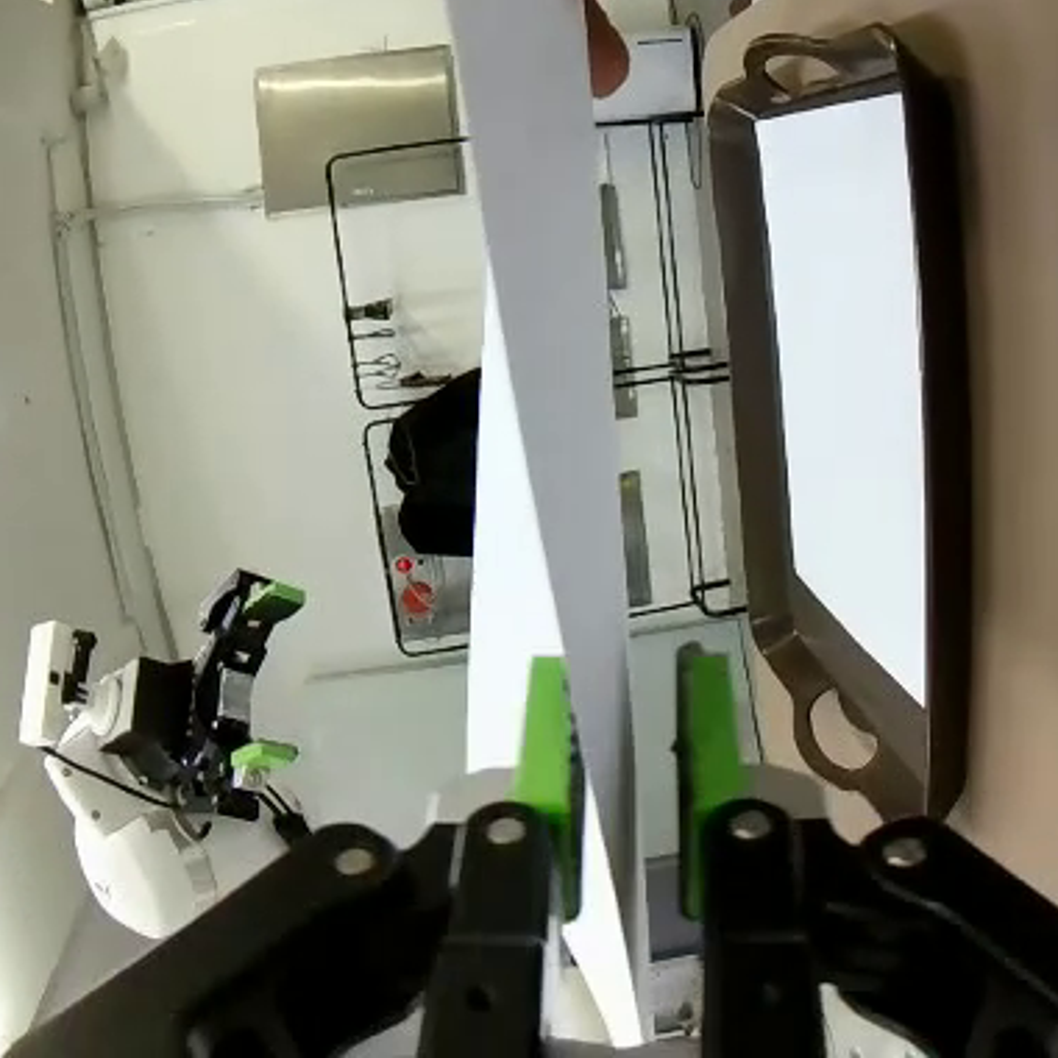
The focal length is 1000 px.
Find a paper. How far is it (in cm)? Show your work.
Location: (828, 160)
Endpoints: (829, 106), (876, 658)
Size in the image = √((876 − 829)² + (658 − 106)²) = 554 px
Actual size ≈ 29.9 cm
Distance from the camera = focal length × actual size ÷ size in the image = 1000 × 29.9 ÷ 554 = 54.0 cm
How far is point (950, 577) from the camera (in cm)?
41.2
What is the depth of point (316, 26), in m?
3.797
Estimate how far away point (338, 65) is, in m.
3.835
